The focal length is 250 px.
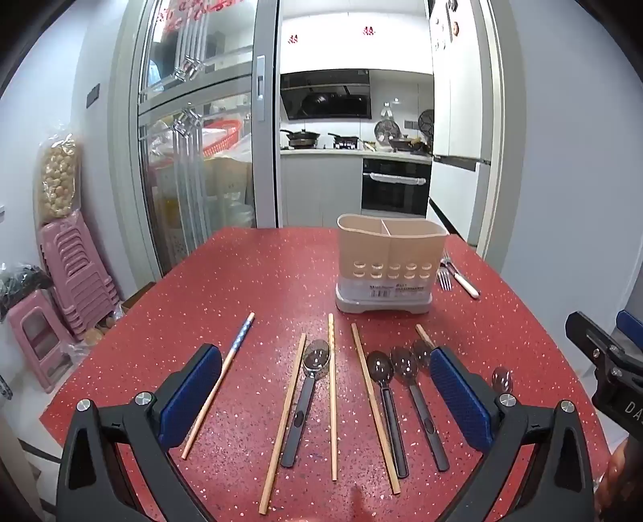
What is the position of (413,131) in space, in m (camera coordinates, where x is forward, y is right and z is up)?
(2.057, 0.893, 1.414)

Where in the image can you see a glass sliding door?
[193, 160]

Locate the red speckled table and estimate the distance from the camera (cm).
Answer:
(249, 289), 43.6 cm

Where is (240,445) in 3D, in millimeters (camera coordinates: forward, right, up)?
(186, -80, -164)

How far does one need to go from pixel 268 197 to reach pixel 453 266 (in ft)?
1.828

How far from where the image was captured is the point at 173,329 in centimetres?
33.0

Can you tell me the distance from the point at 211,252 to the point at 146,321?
0.934 feet

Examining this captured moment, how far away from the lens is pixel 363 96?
1948 millimetres

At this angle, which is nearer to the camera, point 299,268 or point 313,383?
point 313,383

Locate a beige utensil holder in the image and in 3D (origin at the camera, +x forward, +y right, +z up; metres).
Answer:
[390,266], at (0.336, 0.092, 0.010)

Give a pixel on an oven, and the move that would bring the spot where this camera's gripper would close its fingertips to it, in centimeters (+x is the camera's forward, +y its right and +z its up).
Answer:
(396,186), offset (179.6, 60.8, 76.9)

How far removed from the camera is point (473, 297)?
1.337 ft

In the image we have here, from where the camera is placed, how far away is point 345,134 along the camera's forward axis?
7.316 ft

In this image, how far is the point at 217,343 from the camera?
31.2cm

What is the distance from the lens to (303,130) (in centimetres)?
223.1

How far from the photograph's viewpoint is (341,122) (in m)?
2.172

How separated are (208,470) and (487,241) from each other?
2.415ft

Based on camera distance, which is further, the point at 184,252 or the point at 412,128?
the point at 412,128

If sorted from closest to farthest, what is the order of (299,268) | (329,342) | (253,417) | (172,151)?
(253,417), (329,342), (299,268), (172,151)

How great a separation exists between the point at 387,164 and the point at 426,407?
199.1 cm

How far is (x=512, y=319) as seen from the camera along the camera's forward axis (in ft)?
1.115
